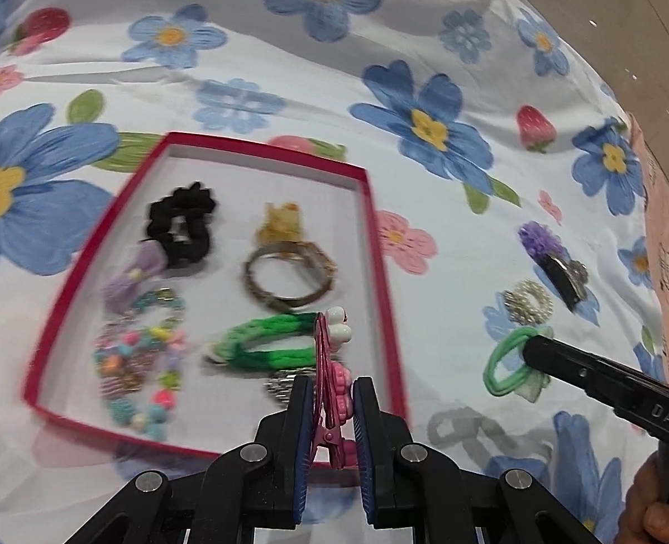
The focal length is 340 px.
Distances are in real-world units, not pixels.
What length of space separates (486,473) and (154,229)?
28.7 cm

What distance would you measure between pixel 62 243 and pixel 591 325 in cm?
60.1

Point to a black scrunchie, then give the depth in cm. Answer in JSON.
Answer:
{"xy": [179, 226], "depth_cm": 24.0}

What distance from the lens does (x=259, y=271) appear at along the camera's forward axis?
0.251 m

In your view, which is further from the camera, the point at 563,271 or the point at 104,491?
the point at 563,271

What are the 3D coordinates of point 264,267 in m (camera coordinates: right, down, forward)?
(-0.052, -0.004, 0.255)

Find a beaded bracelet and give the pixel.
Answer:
(141, 373)

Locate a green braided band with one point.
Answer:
(264,349)

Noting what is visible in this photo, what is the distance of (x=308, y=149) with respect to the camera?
369mm

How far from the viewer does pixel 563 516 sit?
1.85 inches

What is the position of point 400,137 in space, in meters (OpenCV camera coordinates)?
(0.096, -0.198, 0.470)

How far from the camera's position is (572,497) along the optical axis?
0.605ft

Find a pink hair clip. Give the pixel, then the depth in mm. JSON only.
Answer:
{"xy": [327, 373], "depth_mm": 119}

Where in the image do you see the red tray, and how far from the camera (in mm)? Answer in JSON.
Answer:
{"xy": [380, 290], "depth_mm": 249}

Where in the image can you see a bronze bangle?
(288, 276)

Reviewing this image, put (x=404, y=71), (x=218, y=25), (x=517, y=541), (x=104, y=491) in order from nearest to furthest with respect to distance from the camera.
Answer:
(x=517, y=541), (x=104, y=491), (x=218, y=25), (x=404, y=71)

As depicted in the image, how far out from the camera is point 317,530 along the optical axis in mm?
130

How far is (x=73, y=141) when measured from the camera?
0.838 ft

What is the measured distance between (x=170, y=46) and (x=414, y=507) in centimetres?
52.6

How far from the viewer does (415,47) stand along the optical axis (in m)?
0.482

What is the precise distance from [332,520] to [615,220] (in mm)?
843

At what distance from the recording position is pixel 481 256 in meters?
0.372

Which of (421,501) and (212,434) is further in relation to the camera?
(212,434)
